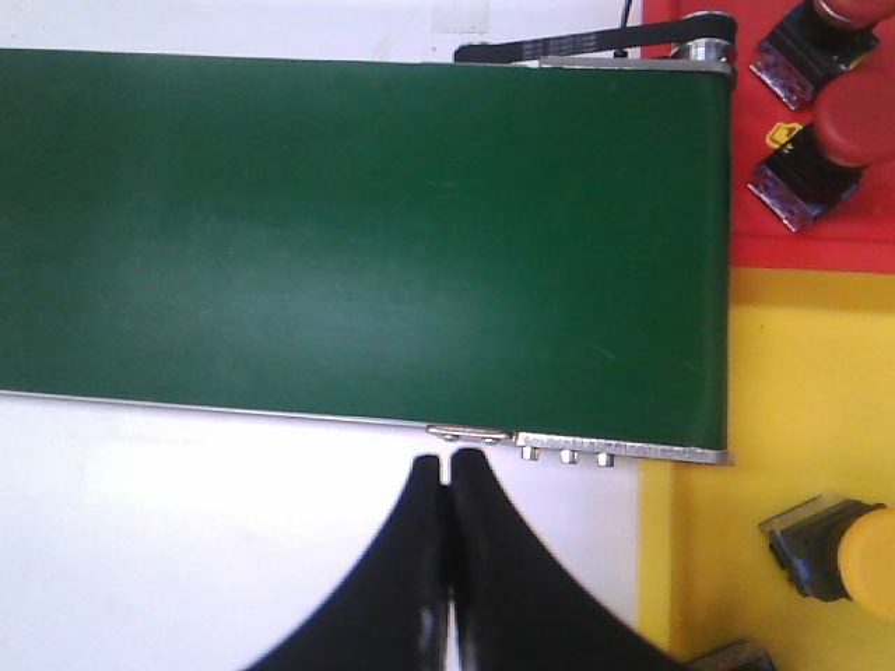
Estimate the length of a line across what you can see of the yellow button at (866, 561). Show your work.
Physical size ≈ 3.1 cm
Edge pixels: (866, 515), (866, 608)
Apparent size = 608 − 515 = 93 px
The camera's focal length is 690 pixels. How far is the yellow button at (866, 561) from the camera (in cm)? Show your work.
Depth = focal length × physical size / apparent size = 690 × 3.1 / 93 = 23.0 cm
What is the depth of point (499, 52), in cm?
30.9
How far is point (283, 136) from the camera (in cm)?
28.8
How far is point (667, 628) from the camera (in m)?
0.279
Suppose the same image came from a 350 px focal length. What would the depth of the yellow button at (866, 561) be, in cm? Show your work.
Depth = focal length × physical size / apparent size = 350 × 3.1 / 93 = 11.7 cm
